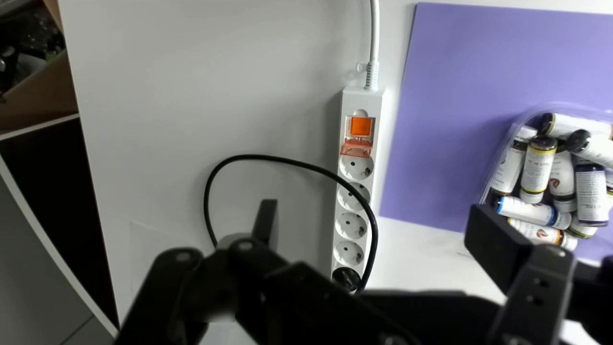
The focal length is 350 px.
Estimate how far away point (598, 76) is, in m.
0.346
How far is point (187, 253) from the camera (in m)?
0.109
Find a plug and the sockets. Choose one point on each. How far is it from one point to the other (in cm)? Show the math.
Plug: pixel (346, 278), depth ≈ 49.5 cm
Sockets: pixel (351, 226), depth ≈ 46.1 cm
Offset in the image plane ≈ 7.8 cm
Depth offset = 49.5 - 46.1 = 3.4 cm
Straight-line distance = sqrt(offset in the image plane^2 + depth offset^2) = sqrt(7.8^2 + 3.4^2) = 8.5 cm
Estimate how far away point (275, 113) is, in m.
0.458
